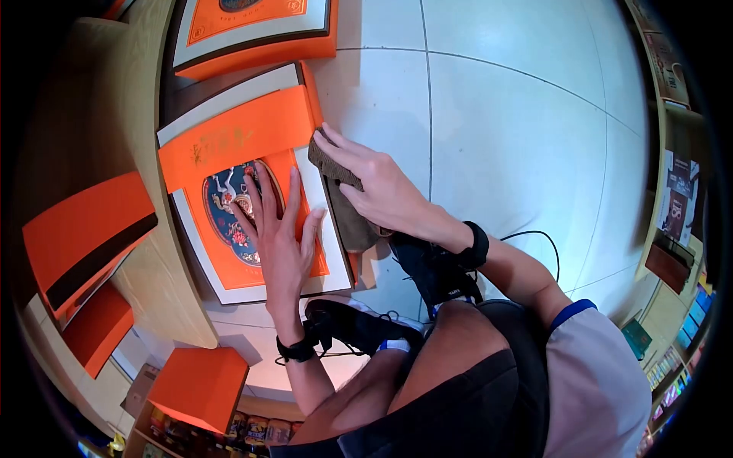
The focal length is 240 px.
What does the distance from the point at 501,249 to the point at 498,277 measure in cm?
4.2

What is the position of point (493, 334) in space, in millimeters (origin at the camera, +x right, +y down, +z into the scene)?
(122, 97, 180)

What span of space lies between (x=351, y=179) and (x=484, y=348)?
217 mm

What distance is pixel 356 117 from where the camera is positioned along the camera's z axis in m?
0.368

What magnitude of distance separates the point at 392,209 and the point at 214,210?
0.269 metres

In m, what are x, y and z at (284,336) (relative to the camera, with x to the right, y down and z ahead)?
(-0.112, 0.150, 0.298)

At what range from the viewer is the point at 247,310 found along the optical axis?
521mm

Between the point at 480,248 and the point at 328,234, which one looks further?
the point at 328,234

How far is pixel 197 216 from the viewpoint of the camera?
0.312 meters

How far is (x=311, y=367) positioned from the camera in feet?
1.050

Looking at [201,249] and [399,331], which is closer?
[201,249]

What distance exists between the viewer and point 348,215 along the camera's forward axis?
31.7 cm

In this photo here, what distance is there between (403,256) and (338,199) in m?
0.168

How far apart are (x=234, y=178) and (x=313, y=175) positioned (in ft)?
0.394

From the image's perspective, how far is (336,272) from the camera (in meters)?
0.355

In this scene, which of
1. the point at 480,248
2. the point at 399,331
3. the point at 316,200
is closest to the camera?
the point at 480,248

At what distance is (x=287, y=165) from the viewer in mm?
294

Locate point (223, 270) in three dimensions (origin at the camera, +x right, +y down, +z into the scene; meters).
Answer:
(-0.245, 0.069, 0.352)

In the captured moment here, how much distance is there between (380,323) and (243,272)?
28.1cm

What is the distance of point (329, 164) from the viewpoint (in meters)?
0.258

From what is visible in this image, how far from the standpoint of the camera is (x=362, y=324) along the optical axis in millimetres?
458

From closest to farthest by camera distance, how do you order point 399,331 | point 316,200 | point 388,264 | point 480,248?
point 480,248, point 316,200, point 399,331, point 388,264
